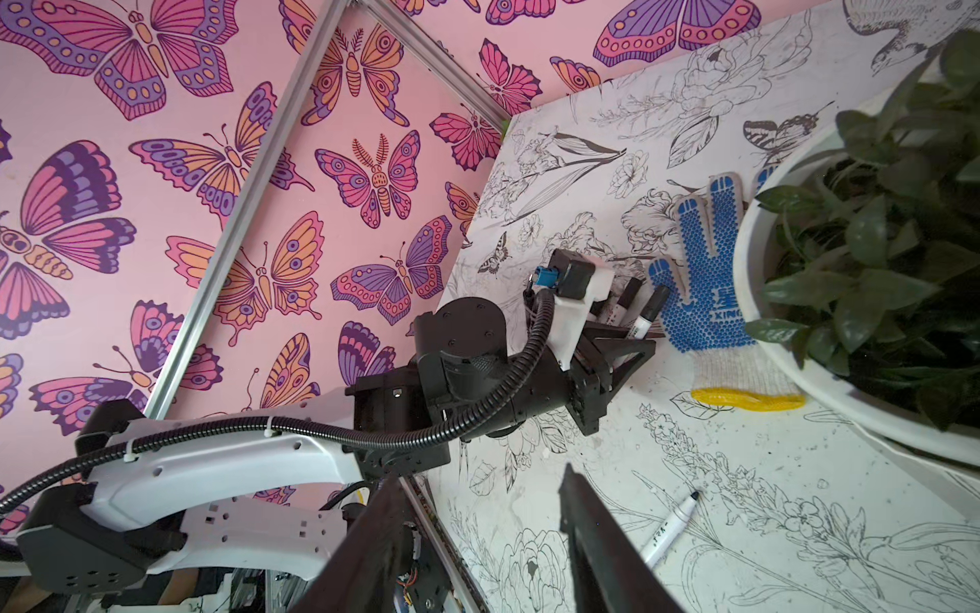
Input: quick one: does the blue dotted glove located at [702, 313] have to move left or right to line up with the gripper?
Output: left
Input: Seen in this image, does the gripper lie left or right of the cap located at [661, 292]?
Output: left
